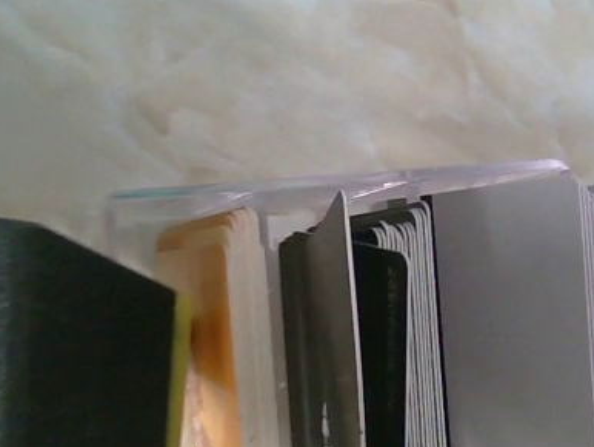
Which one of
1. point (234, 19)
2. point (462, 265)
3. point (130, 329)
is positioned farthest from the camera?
point (234, 19)

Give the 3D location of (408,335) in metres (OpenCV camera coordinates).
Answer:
(0.022, 0.022, 0.118)

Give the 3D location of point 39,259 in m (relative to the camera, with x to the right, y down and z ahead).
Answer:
(-0.036, 0.005, 0.090)

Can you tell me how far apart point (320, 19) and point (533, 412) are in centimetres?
13.1

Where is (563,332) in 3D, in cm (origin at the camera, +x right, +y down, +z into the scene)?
(5.3, 2.2, 11.4)

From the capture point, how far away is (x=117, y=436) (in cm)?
10.5

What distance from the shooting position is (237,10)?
18.8cm

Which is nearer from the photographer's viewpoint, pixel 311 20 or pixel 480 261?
pixel 480 261

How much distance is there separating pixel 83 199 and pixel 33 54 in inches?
1.70

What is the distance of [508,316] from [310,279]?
42 millimetres

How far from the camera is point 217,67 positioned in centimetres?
18.7

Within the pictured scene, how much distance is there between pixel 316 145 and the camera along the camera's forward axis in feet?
0.614

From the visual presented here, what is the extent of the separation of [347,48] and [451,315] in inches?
3.87

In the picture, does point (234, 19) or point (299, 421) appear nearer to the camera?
point (299, 421)

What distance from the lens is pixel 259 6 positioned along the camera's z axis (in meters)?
0.189

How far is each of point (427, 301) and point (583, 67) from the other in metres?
0.122

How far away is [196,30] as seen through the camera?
0.187 meters

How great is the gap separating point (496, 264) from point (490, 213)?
11mm

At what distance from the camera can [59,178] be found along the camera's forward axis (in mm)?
181

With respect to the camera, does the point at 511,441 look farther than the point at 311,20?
No

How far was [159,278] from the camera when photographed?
0.173 meters

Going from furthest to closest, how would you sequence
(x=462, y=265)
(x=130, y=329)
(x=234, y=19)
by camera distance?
(x=234, y=19) → (x=462, y=265) → (x=130, y=329)

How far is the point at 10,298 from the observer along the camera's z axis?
0.087m
